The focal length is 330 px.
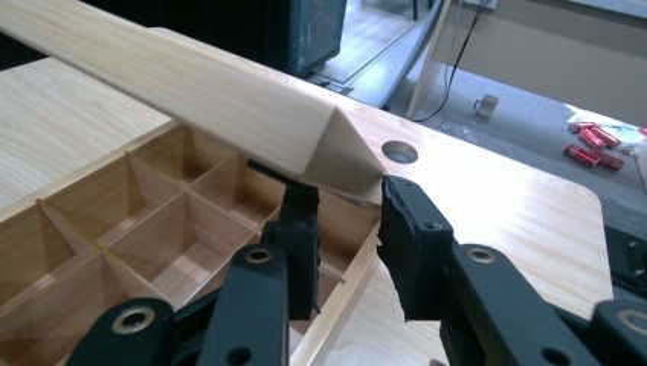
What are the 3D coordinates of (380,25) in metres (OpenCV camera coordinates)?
(0.496, -1.347, 2.824)

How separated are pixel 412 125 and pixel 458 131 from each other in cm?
137.2

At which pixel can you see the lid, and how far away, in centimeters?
(252,102), 6.8 centimeters

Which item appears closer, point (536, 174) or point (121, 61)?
point (121, 61)

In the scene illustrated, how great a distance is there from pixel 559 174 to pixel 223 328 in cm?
191.1

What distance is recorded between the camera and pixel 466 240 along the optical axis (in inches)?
13.60

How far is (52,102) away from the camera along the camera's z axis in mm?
438

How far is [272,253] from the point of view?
2.76 inches

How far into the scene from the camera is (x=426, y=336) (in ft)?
0.878

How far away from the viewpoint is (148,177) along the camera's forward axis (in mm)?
280

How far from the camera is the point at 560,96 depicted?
139.5 centimetres

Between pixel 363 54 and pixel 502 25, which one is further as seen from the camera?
pixel 363 54

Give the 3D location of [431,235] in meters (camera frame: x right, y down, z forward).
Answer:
(0.024, 0.012, 0.072)

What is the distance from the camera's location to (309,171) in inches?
2.69

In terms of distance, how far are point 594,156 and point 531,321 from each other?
211.2cm

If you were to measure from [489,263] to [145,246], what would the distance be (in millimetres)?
243

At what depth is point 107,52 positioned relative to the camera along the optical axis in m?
0.079

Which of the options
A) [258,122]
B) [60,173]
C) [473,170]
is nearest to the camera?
[258,122]
